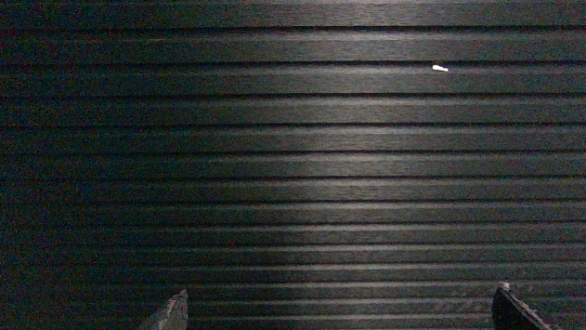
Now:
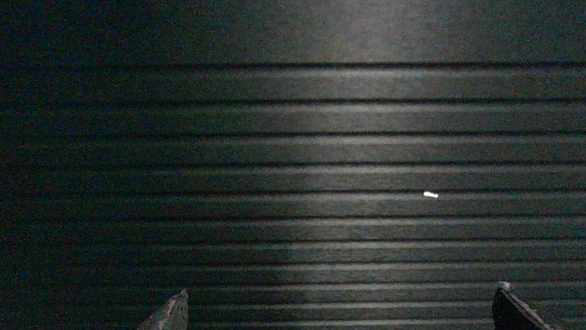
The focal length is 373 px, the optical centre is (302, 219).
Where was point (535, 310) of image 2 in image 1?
on the gripper
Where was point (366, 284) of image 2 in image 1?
[365, 264]
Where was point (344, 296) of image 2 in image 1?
[344, 275]
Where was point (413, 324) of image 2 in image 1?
[410, 303]
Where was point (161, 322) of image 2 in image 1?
on the gripper
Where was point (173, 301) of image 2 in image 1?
on the gripper
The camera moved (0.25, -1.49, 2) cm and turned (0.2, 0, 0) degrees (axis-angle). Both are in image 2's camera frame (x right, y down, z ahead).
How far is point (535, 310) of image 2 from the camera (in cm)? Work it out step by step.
In image 1: it moves with the camera, so can't triangulate
Estimated depth ~ 8.6 cm
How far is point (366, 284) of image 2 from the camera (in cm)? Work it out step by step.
In image 1: (365, 264)
Lens distortion: small
Corrected for the turn = (365, 264) rotated by (-0.2, 0, 0) degrees = (365, 265)
Shift in y = 265 - 284 = -19 px
Pixels from centre = 265 - 219 = 46 px
Depth = (focal length * move down - pixels from centre * move ahead) / shift = (373 * (-1.49) - 46 * 2) / (-19) = (-555.77 - 92) / (-19) = -647.77 / (-19) = 34.1 cm
